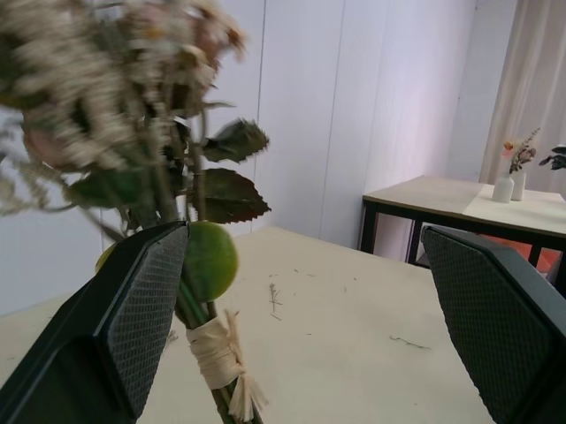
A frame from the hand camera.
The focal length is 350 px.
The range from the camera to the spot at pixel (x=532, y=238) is 97.6 cm.
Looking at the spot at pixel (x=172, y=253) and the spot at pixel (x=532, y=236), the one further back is the spot at pixel (x=532, y=236).
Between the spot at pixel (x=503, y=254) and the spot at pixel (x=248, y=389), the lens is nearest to the spot at pixel (x=503, y=254).
